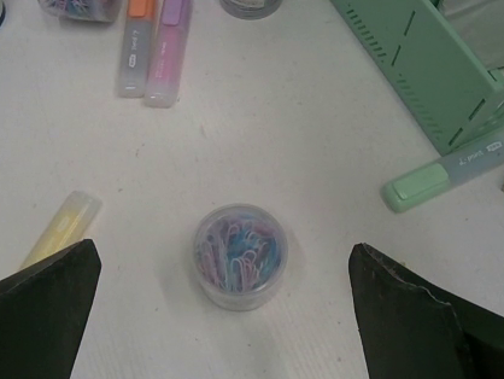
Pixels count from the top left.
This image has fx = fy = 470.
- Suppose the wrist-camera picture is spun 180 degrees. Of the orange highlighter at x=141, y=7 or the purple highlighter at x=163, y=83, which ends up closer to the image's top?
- the purple highlighter
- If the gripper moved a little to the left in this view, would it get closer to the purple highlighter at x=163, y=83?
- yes
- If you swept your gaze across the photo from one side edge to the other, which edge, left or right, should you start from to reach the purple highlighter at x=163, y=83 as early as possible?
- left
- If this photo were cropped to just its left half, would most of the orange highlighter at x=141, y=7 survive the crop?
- yes
